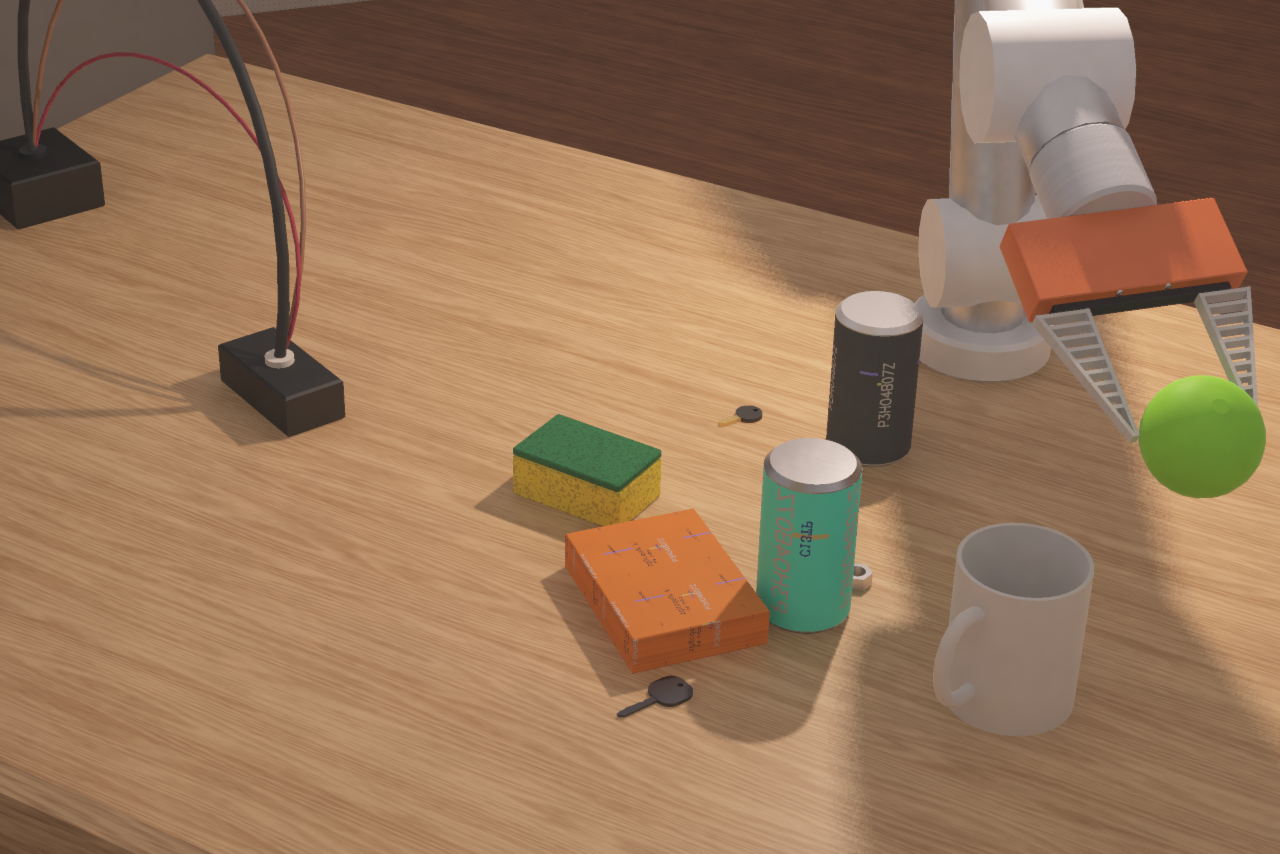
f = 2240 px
(1) How far away from the viewer does the spot at pixel column 978, row 85 sit?
Solution: about 5.0ft
(2) How far away from the viewer does the key at column 744, row 415 sit?
Solution: about 5.8ft
(3) How far away from the viewer does the sponge at column 586, row 471 sit?
Solution: about 5.3ft
(4) How far away from the viewer does the can at column 874, row 376 sit?
Solution: about 5.5ft
(5) How far away from the viewer does the mug at column 1011, row 638 sit?
Solution: about 4.6ft
(6) How far away from the viewer does the spot at pixel column 1091, row 313 sit?
Solution: about 4.7ft
(7) In this picture, how far from the camera is the spot at pixel column 1193, row 554?
Solution: about 5.3ft
(8) distance camera the spot at pixel column 266, row 403
Solution: about 5.7ft
